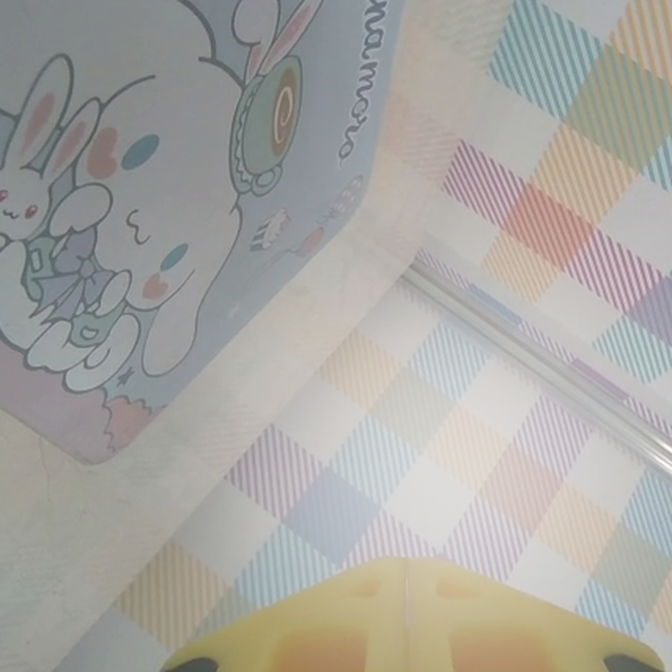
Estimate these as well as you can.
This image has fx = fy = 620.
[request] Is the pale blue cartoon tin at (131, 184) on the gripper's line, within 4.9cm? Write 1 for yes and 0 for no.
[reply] 0
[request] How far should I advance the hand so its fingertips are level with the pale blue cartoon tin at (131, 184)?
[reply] 4.3cm
